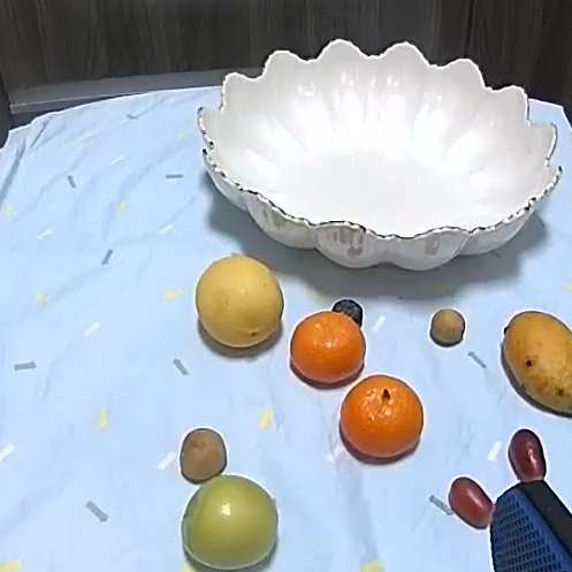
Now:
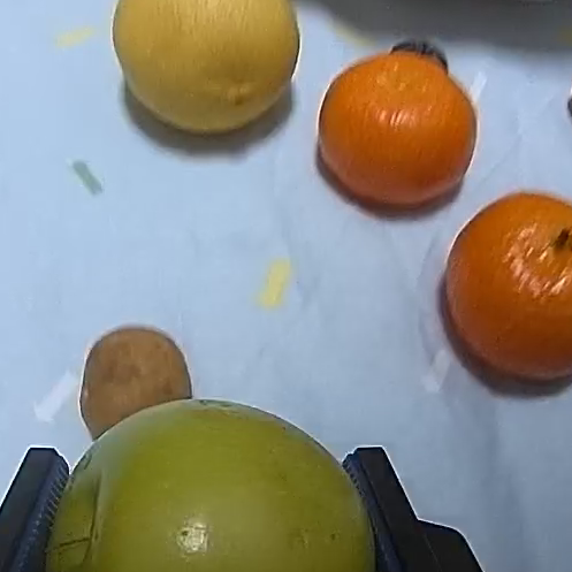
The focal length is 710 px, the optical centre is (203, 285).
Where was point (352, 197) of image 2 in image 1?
[304, 379]
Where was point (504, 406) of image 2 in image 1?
[365, 469]
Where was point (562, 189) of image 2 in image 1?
[414, 374]
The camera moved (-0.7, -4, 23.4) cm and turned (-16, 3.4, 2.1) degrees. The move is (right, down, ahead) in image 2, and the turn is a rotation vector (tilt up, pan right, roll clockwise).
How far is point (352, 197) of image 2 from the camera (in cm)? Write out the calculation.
Match in image 1: (304, 379)
Lens distortion: small
Corrected for the turn = (304, 379) rotated by (16, -3.4, -2.1) degrees = (261, 176)
Parallax in x = 261 - 352 = -91 px
Pixels from centre = 261 - 203 = 58 px
Depth = (focal length * move right - pixels from centre * move ahead) / parallax = (710 * (-0.7) - 58 * 23.4) / (-91) = (-497 - 1357.2) / (-91) = -1854.2 / (-91) = 20.4 cm
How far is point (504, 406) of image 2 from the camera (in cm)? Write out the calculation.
Match in image 1: (365, 469)
Lens distortion: too large to triangulate
Estimated depth: about 16.5 cm
